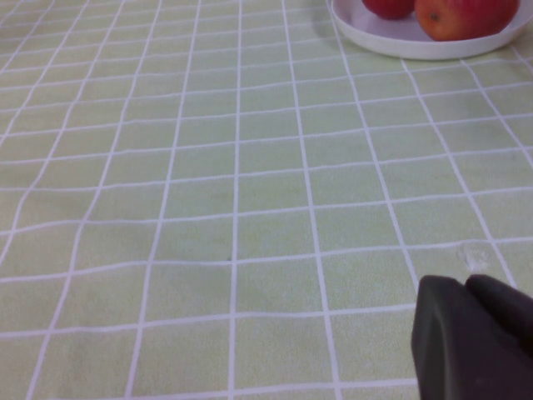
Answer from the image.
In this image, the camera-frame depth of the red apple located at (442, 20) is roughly 0.411 meters.
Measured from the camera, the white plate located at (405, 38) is 0.461 meters away.
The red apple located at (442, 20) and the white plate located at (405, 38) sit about 0.052 meters from each other.
